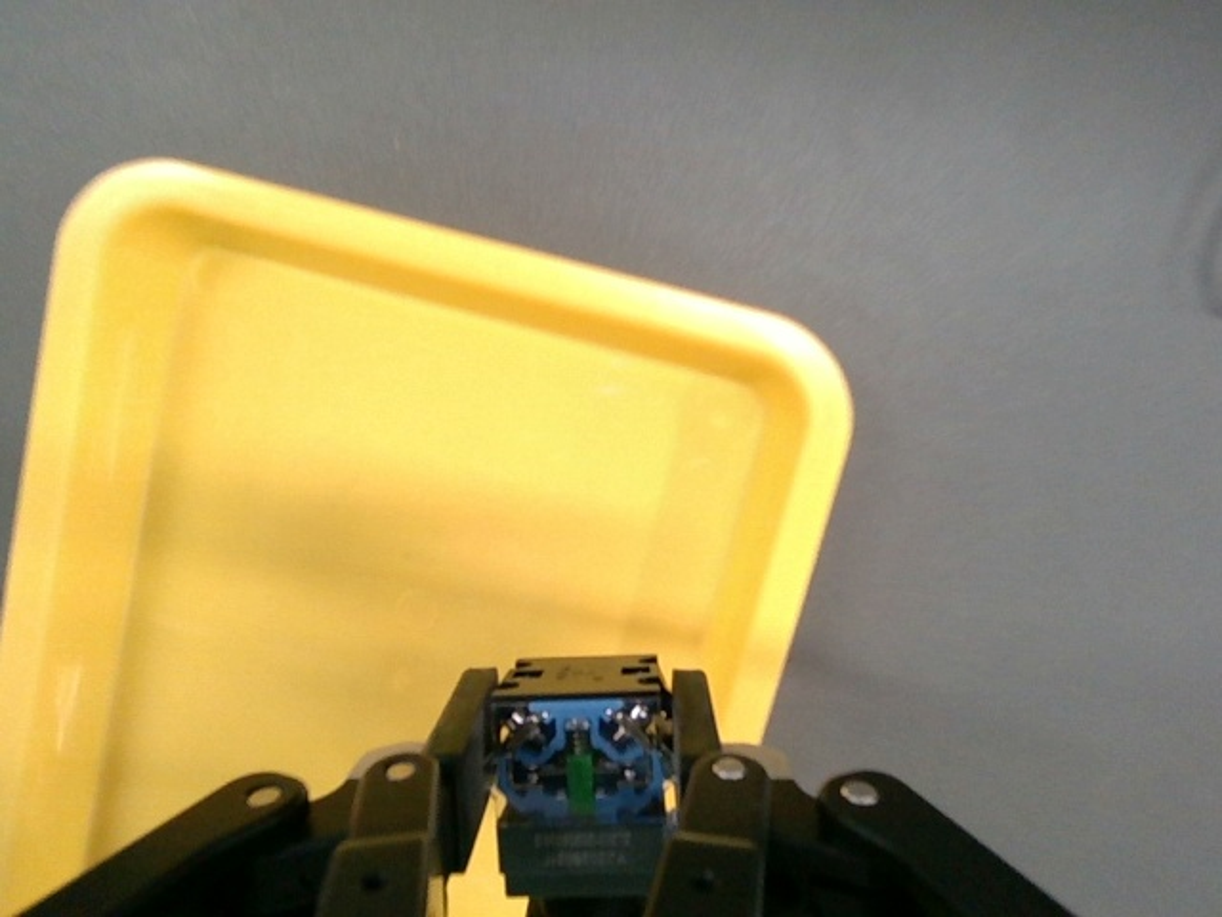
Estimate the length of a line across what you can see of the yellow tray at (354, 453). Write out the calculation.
True span ≈ 26.5 cm
Edge pixels: (15, 525), (789, 641)
Span in pixels = √((789 - 15)² + (641 - 525)²) = 783 px
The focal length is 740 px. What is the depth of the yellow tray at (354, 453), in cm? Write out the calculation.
Distance = focal length × true span / span in pixels = 740 × 26.5 / 783 = 25.0 cm
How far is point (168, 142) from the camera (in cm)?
26.0
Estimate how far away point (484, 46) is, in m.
0.255
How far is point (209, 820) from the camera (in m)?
0.105
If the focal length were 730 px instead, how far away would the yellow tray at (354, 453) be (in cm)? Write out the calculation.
Distance = focal length × true span / span in pixels = 730 × 26.5 / 783 = 24.7 cm
